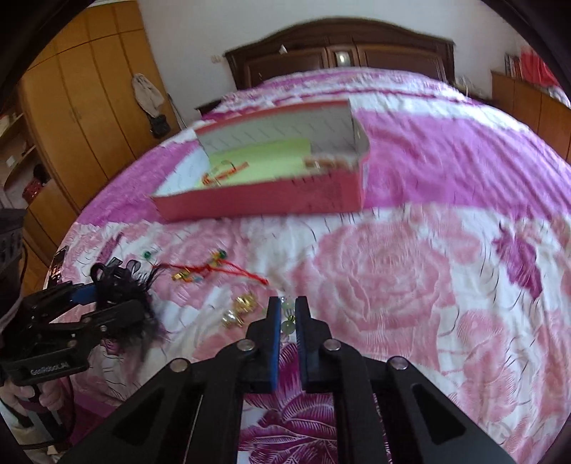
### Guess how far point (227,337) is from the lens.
About 0.148 m.

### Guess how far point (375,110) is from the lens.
About 0.452 m.

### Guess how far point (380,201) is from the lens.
About 0.210 m.

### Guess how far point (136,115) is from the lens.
About 1.464 m.

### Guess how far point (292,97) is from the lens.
About 0.766 m.

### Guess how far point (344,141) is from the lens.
About 0.297 m.

